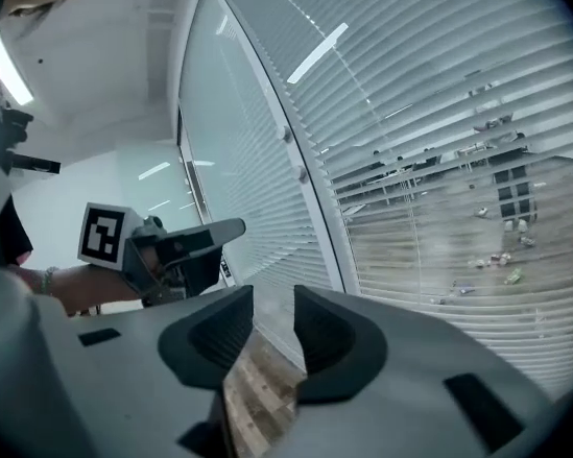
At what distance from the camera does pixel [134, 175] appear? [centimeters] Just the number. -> 153.8
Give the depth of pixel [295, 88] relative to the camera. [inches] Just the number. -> 11.1
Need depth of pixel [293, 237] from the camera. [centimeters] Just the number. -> 49.0
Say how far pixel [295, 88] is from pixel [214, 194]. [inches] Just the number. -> 34.0
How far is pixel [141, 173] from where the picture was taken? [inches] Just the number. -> 62.8
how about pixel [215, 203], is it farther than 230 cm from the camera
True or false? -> false
